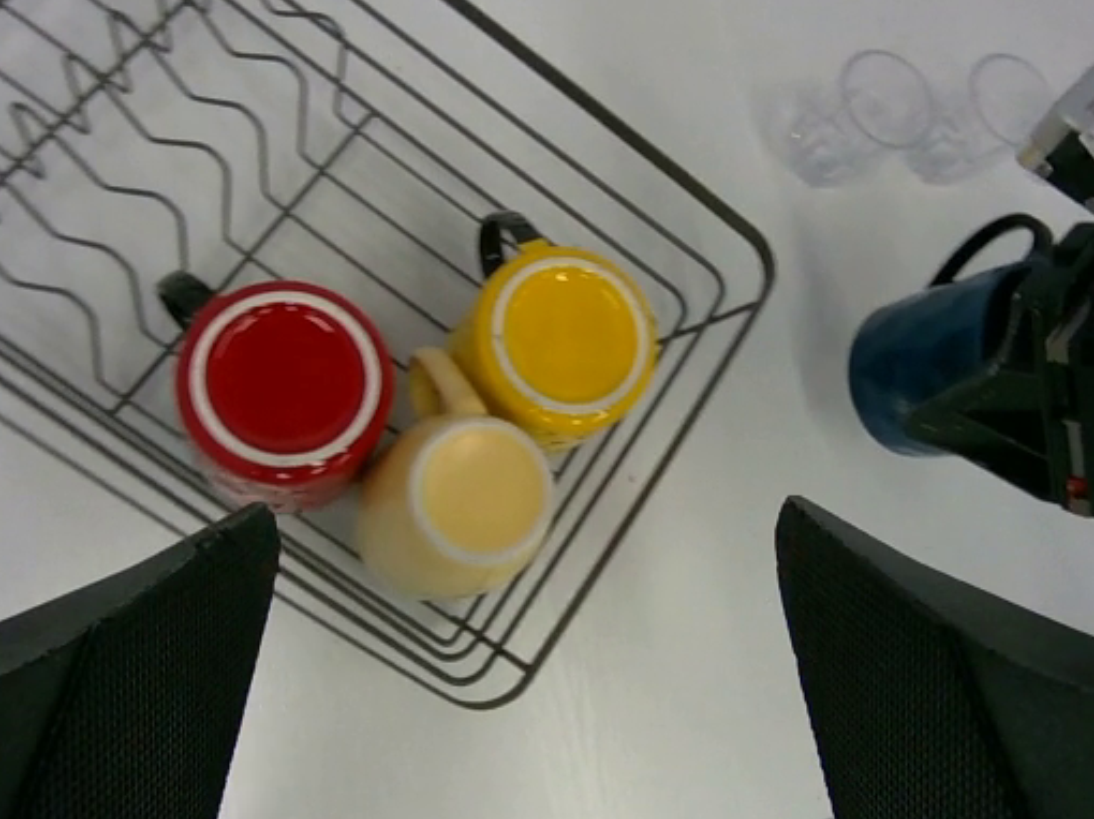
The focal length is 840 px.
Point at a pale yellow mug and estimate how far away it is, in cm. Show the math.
Location: (457, 500)
Edge pixels: (383, 456), (548, 521)
Apparent size = √((548 - 383)² + (521 - 456)²) = 177 px
Actual size ≈ 7.0 cm
Depth = focal length · actual size / apparent size = 840 · 7.0 / 177 = 33.2 cm
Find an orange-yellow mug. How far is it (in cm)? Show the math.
Location: (552, 344)
Edge pixels: (475, 303), (643, 389)
Apparent size = √((643 - 475)² + (389 - 303)²) = 189 px
Actual size ≈ 8.0 cm
Depth = focal length · actual size / apparent size = 840 · 8.0 / 189 = 35.6 cm
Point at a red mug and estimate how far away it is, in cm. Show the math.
Location: (286, 371)
Edge pixels: (180, 401), (389, 365)
Apparent size = √((389 - 180)² + (401 - 365)²) = 212 px
Actual size ≈ 7.9 cm
Depth = focal length · actual size / apparent size = 840 · 7.9 / 212 = 31.3 cm
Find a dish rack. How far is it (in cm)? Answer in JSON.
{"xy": [95, 97], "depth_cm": 42.5}
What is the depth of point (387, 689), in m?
0.413
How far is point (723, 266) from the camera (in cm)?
51.4
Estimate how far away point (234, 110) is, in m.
0.446
